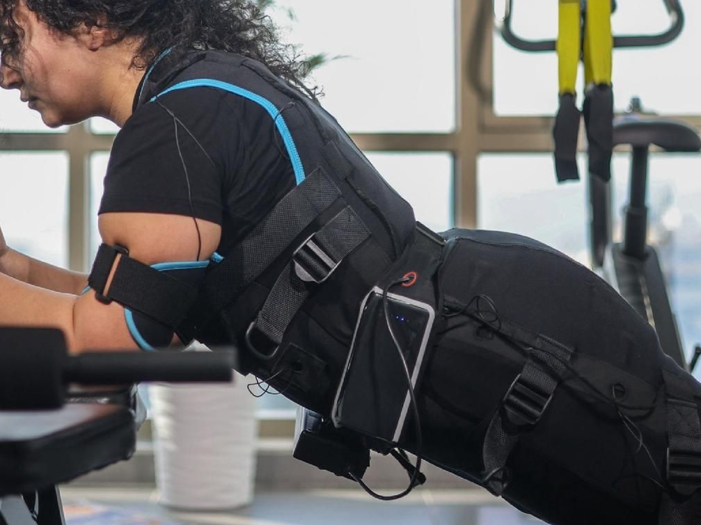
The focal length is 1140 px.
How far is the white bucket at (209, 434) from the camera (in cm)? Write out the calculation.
Edges: (203, 384), (202, 511)
True size ≈ 30.6 cm
Size in the image = √((203 − 202)² + (511 − 384)²) = 127 px
Distance from the camera = focal length × true size ÷ size in the image = 1140 × 30.6 ÷ 127 = 274.7 cm
